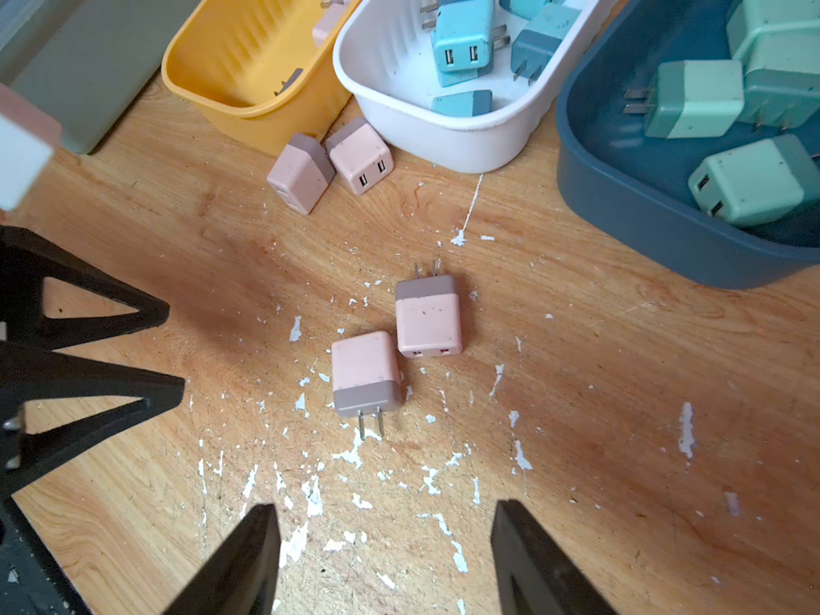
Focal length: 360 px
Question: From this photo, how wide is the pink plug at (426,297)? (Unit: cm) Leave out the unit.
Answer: 4.0

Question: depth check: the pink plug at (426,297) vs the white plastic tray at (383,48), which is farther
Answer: white plastic tray

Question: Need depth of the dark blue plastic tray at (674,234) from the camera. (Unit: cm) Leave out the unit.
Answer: 19.1

